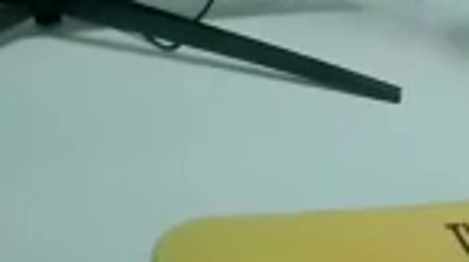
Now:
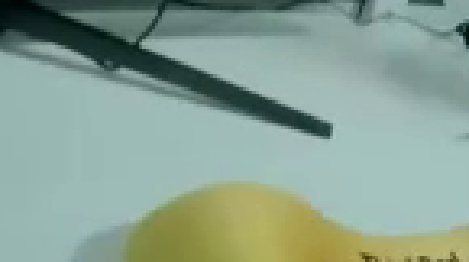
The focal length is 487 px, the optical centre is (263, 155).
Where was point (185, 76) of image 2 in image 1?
[249, 48]
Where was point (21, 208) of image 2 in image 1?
[88, 183]
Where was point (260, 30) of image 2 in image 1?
[315, 8]
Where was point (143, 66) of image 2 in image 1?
[205, 42]
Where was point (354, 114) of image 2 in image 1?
[421, 80]
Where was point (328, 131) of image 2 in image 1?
[397, 95]
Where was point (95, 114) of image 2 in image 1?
[157, 92]
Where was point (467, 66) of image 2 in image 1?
out of view
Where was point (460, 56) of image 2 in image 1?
out of view
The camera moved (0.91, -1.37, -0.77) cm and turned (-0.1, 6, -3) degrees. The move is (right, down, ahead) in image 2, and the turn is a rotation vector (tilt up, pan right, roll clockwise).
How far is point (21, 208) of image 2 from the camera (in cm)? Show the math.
Match in image 1: (88, 183)
Lens distortion: too large to triangulate
Depth by eye ≈ 17.3 cm
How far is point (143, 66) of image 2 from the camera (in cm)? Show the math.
Match in image 1: (205, 42)
Lens distortion: small
Without the rotation = (205, 42) rotated by (0.1, -6, 3) degrees = (159, 35)
Shift in y = 35 - 66 = -31 px
Pixels from centre = 35 - 155 = -120 px
Depth = (focal length * move down - pixels from centre * move ahead) / shift = (487 * (-1.37) - (-120) * (-0.77)) / (-31) = (-667.19 - 92.4) / (-31) = -759.59 / (-31) = 24.5 cm
